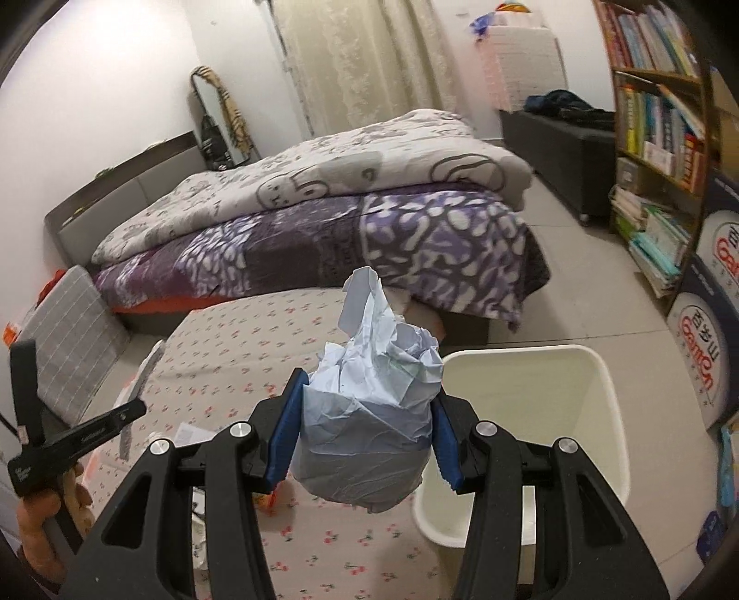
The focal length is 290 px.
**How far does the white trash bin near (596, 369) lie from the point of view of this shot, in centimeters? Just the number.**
25.3

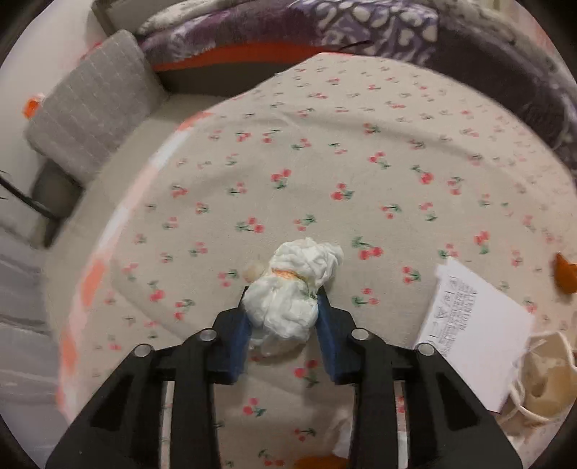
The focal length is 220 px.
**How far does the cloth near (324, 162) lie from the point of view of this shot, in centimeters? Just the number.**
15.6

